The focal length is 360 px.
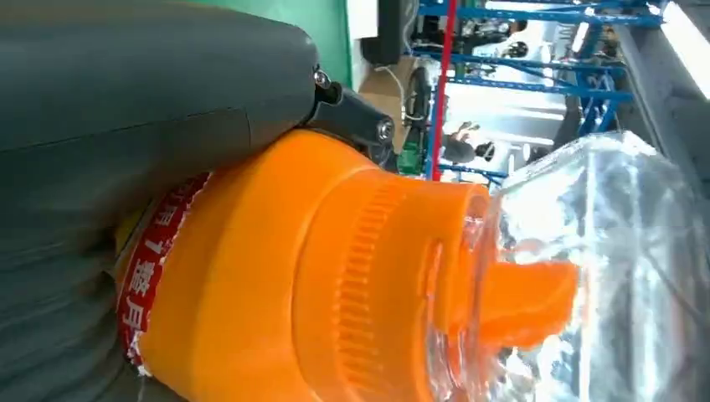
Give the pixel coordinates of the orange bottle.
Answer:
(277, 275)

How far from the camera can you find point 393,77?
3.182 ft

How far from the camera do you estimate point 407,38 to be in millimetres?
924

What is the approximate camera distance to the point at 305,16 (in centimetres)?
57.6

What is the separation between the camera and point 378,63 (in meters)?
0.953
